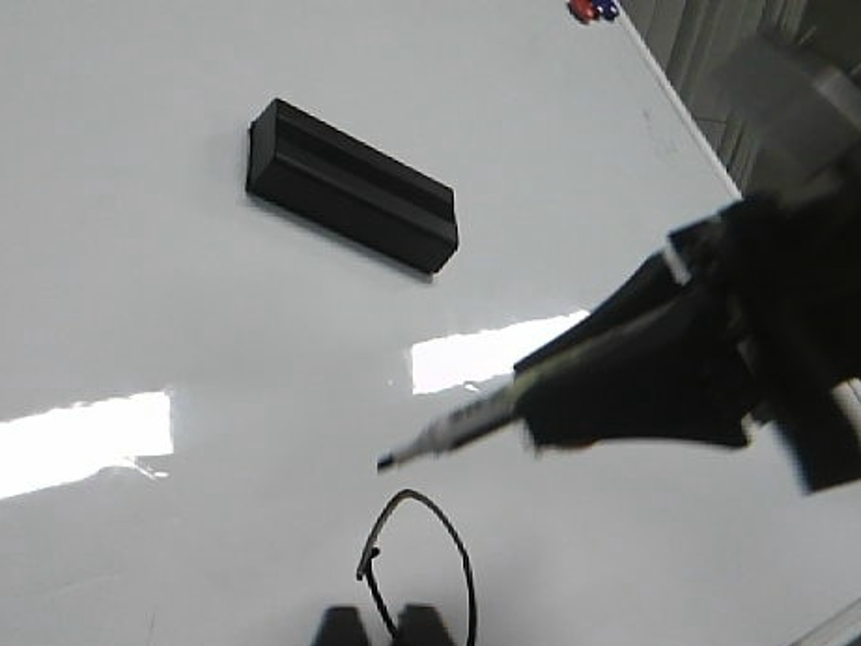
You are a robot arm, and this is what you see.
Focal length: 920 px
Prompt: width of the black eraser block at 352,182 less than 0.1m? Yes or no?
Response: Yes.

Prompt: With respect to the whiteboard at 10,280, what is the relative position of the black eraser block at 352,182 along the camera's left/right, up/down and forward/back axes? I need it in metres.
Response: Right: 0.129m / up: 0.069m / forward: 0.121m.

